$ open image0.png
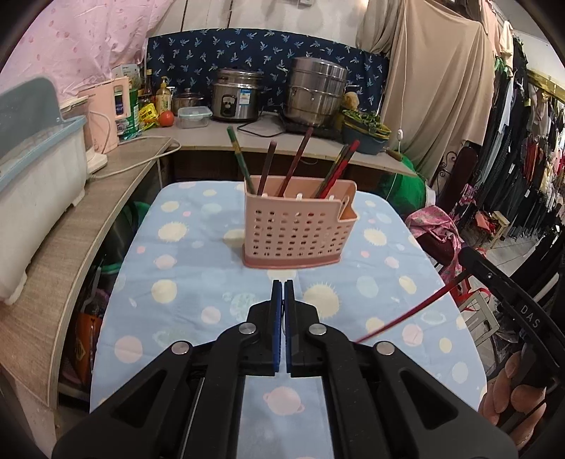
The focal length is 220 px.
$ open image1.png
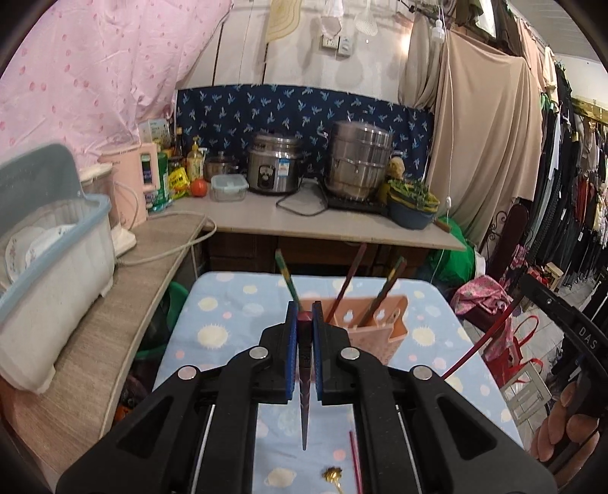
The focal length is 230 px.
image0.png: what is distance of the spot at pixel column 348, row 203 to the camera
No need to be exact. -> around 37 cm
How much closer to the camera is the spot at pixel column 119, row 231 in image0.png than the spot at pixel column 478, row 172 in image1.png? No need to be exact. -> 56 cm
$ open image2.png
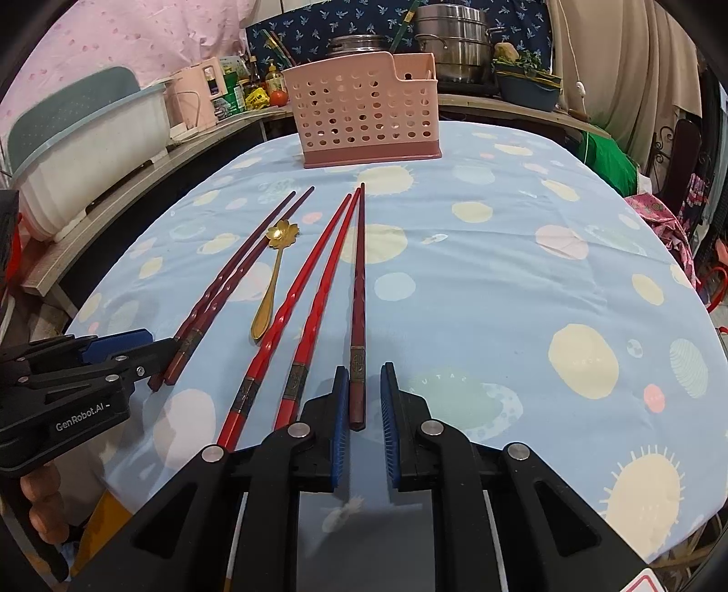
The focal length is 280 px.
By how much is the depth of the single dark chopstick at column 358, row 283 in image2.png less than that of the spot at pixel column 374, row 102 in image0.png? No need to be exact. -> 87 cm
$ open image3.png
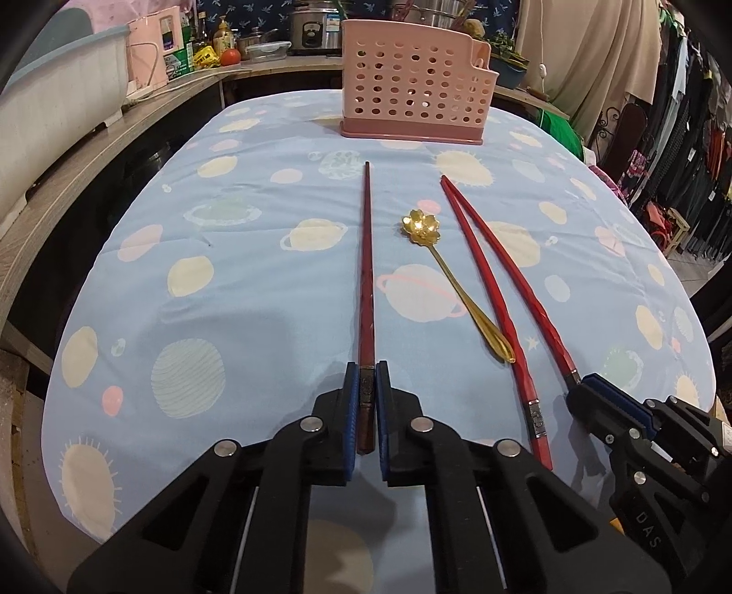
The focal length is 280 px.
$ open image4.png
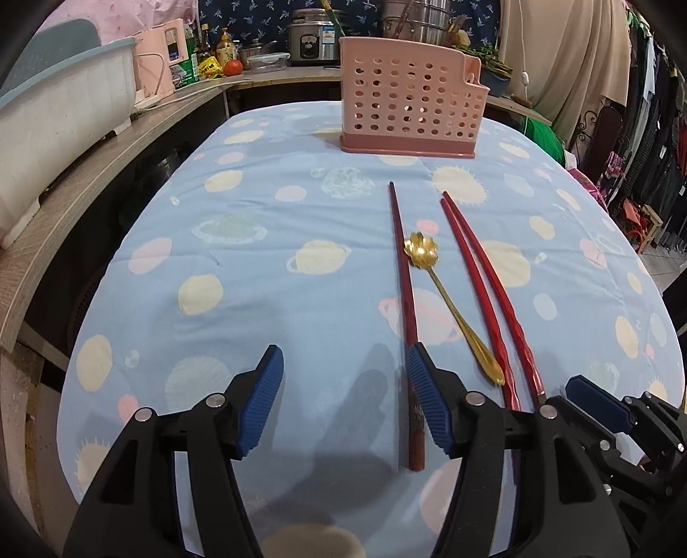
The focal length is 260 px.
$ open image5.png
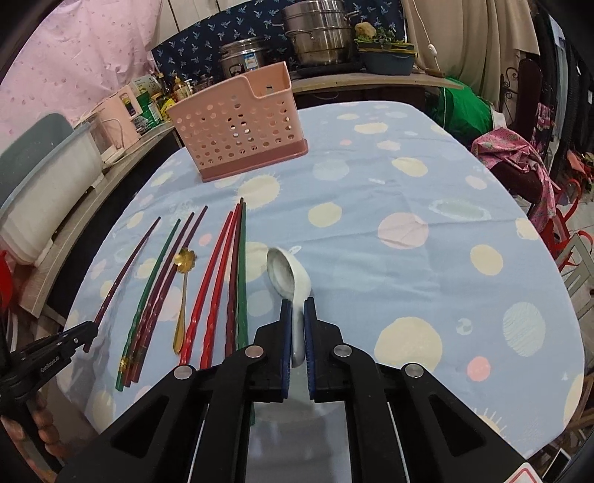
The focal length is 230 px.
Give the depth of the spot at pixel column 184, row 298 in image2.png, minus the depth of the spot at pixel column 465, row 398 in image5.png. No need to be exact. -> 9 cm
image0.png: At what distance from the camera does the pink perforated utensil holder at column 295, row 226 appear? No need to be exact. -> around 32 cm
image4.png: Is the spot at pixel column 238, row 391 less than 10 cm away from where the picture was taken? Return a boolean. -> true
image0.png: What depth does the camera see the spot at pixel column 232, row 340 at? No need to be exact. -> around 7 cm
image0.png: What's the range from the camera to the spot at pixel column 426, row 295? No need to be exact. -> around 36 cm
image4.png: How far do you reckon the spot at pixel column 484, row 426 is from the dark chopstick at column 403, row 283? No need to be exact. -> around 12 cm
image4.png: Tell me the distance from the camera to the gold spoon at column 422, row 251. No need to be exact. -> around 18 cm
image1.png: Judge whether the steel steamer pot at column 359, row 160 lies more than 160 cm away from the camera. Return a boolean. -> false
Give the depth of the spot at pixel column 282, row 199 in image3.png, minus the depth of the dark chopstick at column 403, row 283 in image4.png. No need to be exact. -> 4 cm
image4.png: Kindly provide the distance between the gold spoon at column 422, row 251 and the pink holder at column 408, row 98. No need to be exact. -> around 19 cm
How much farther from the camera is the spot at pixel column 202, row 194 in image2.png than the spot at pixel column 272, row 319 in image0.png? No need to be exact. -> 27 cm
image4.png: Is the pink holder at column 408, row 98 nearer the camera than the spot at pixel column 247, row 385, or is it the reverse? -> the spot at pixel column 247, row 385
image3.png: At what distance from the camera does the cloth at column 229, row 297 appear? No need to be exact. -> around 15 cm
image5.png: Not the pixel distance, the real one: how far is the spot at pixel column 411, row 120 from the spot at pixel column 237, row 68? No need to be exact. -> around 83 cm
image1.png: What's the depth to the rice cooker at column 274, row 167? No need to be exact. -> around 92 cm
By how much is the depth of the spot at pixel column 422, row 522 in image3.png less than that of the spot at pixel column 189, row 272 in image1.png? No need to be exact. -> 67 cm
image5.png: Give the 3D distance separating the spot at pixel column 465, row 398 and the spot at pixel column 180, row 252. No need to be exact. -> around 29 cm
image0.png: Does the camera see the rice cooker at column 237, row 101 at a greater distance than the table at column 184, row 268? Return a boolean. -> true
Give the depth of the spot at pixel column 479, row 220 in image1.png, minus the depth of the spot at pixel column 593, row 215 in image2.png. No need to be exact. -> 99 cm
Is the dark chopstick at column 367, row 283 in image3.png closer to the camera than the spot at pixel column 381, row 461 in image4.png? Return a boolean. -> false
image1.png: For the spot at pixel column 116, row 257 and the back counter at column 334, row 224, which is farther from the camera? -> the back counter at column 334, row 224
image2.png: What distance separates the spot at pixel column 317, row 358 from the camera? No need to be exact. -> around 14 cm
